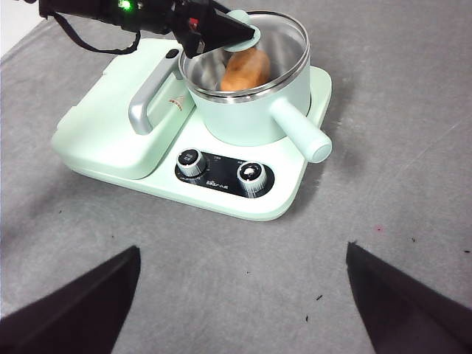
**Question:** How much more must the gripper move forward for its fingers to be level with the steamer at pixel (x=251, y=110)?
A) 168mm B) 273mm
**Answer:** B

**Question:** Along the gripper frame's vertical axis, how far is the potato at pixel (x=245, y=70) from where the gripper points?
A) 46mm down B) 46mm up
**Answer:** B

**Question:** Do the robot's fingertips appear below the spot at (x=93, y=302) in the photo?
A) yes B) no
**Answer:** B

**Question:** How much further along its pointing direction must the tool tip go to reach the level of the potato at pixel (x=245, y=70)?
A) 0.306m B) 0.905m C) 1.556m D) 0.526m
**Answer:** A

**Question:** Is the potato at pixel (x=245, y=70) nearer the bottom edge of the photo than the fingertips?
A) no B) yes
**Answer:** A

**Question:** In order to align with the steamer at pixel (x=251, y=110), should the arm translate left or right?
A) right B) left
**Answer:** A

